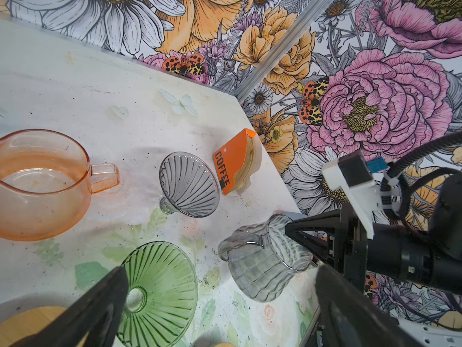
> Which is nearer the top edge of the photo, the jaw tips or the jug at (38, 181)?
The jug at (38, 181) is closer to the top edge than the jaw tips.
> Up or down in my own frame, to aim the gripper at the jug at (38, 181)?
The gripper should go down.
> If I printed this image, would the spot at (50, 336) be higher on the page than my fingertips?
No.
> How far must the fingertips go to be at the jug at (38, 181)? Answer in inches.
About 11.5 in straight-line.
